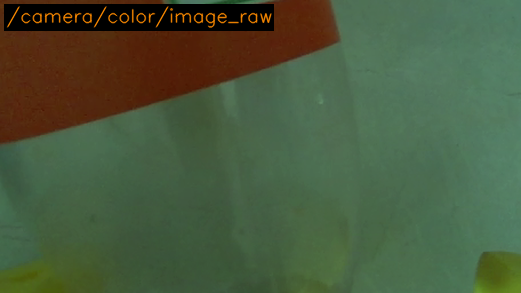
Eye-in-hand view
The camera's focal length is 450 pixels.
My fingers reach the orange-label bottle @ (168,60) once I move 1 centimeter left, 6 centimeters up and 2 centimeters back.
